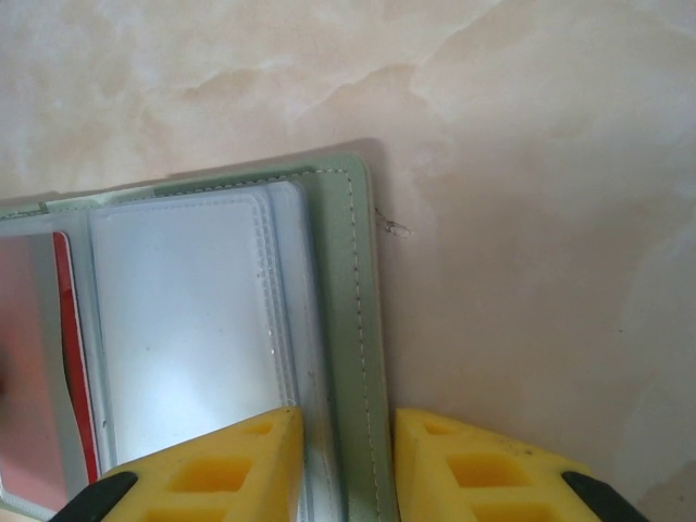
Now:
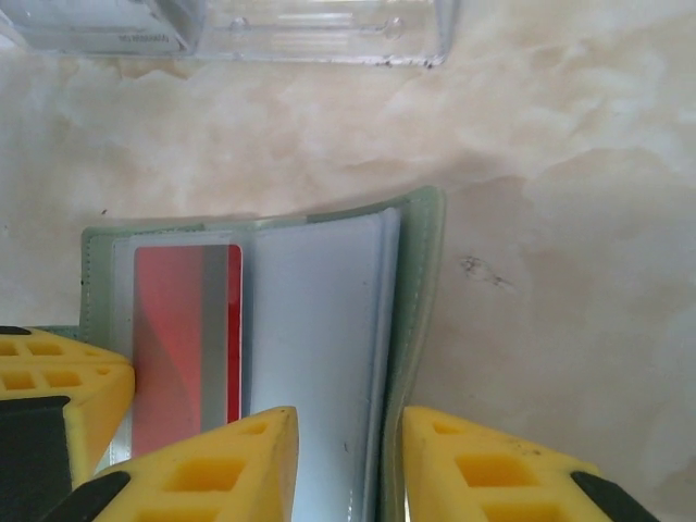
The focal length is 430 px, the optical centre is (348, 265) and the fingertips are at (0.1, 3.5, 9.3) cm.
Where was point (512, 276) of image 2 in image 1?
[408, 216]
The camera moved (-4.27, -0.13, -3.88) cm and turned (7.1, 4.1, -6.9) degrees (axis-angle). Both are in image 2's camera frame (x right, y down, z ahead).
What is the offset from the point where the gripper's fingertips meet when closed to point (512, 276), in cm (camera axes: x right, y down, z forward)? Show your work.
Same point in image 1: (408, 216)
Lens distortion: small
With the camera's turn undone = (408, 216) rotated by (-7.1, -4.1, 6.9) degrees = (379, 275)
Shift in x = 379 − 512 = -133 px
Pixels from centre = 379 − 348 = 31 px
Depth = (focal length × move right − pixels from centre × move ahead) ÷ shift = (430 × (-4.27) − 31 × (-3.88)) ÷ (-133) = (-1836.1 − (-120.28)) ÷ (-133) = -1715.82 ÷ (-133) = 12.9 cm
Right of the camera = (x − centre x) × depth ÷ focal length = (512 − 348) × 12.9 ÷ 430 = 4.9 cm
Down from the camera = (y − centre y) × depth ÷ focal length = (276 − 265) × 12.9 ÷ 430 = 0.3 cm
Offset = (right, down, depth) − fingertips = (4.9, 0.3, 12.9) − (0.1, 3.5, 9.3) = (4.8, -3.2, 3.6) cm
Between the fingers? no
